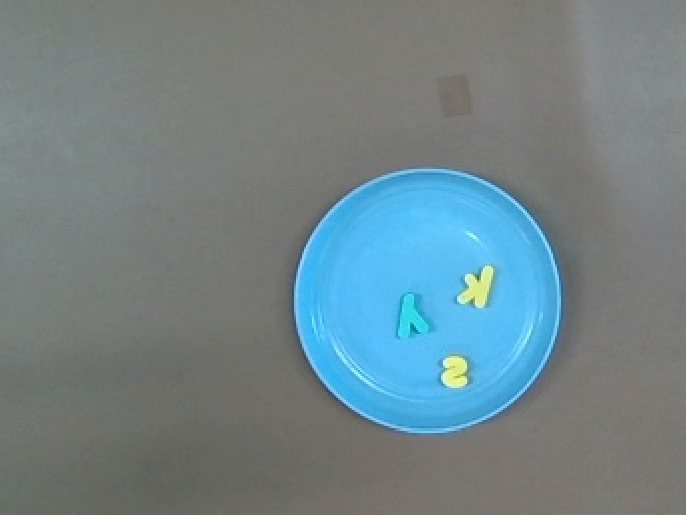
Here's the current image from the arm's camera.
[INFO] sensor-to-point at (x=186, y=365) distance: 629 millimetres.
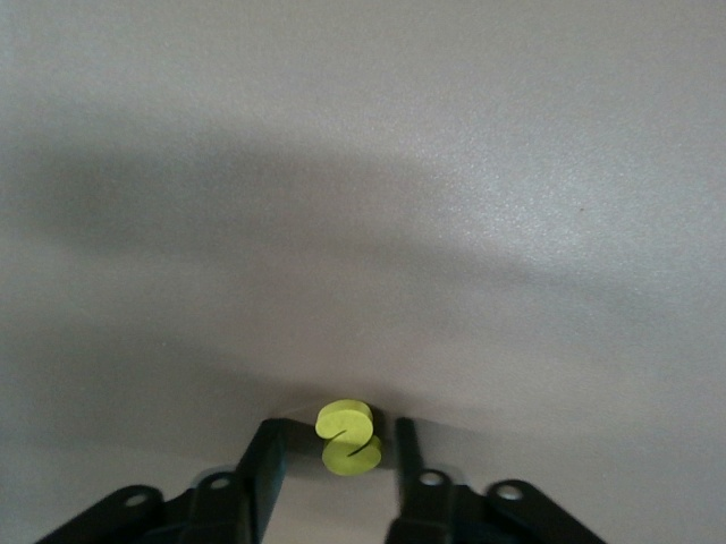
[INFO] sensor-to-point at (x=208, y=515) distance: 98 millimetres.
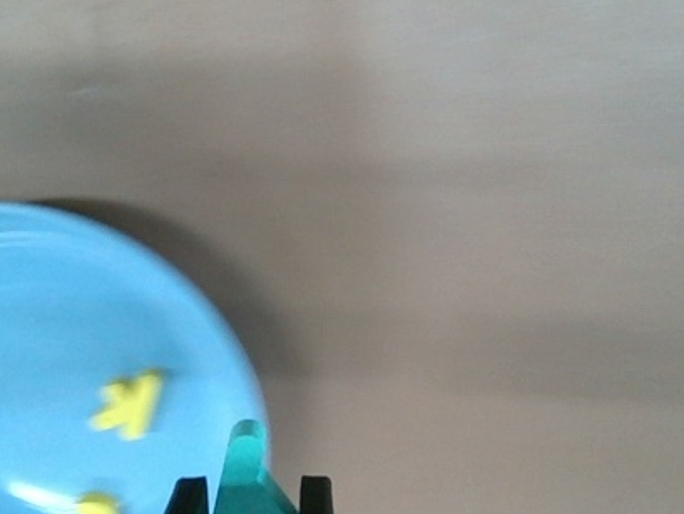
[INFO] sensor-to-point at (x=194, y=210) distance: 254 millimetres.
